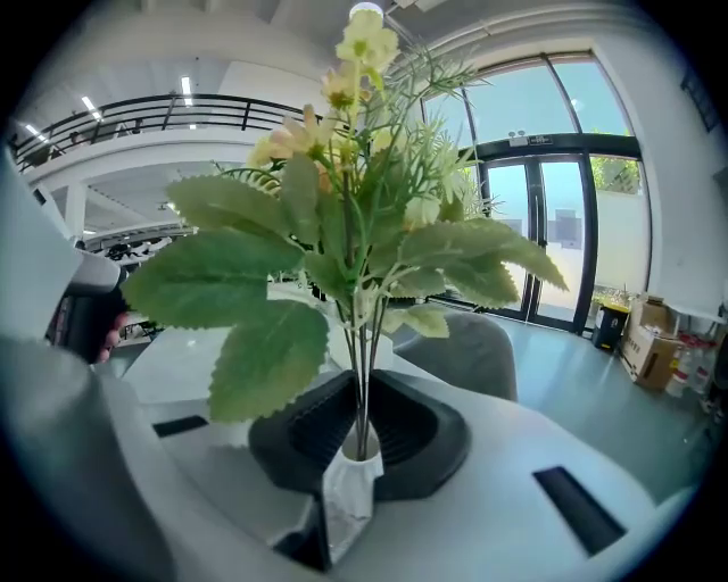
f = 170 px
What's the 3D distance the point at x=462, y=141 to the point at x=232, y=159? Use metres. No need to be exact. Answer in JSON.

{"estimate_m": 3.7}

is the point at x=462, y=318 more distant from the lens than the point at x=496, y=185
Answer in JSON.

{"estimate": false}

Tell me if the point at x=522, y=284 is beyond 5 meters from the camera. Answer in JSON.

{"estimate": false}

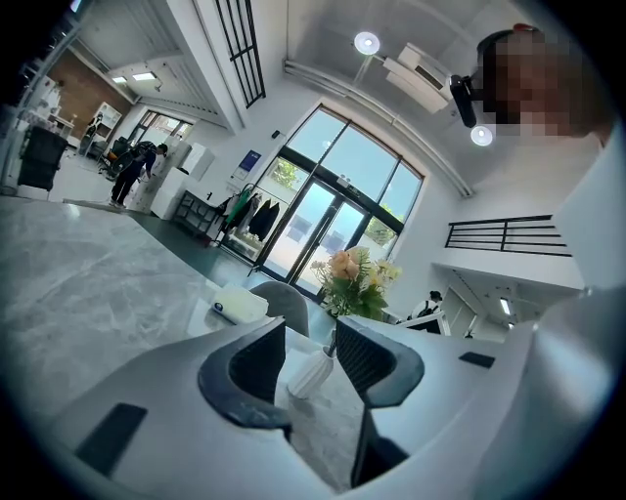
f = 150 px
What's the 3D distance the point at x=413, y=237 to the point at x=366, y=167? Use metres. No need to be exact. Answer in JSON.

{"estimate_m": 2.1}

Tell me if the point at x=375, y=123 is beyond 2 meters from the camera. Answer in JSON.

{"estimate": true}

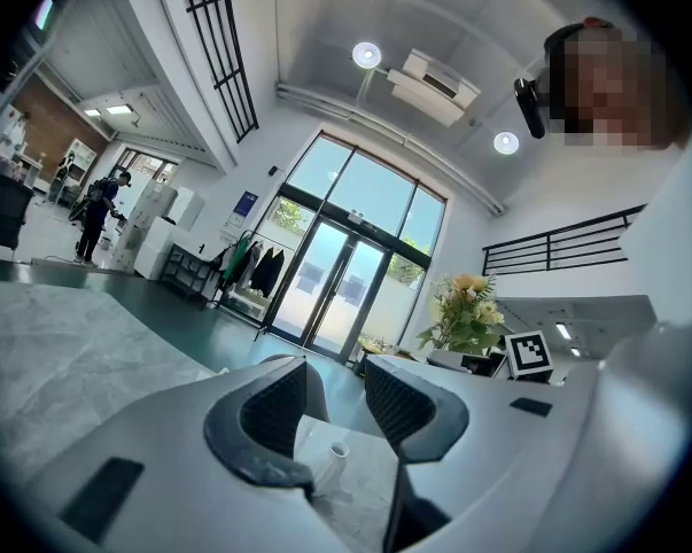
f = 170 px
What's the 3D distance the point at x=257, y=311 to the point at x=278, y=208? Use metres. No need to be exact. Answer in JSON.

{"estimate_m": 2.1}

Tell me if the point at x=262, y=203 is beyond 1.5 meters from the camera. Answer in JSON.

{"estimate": true}

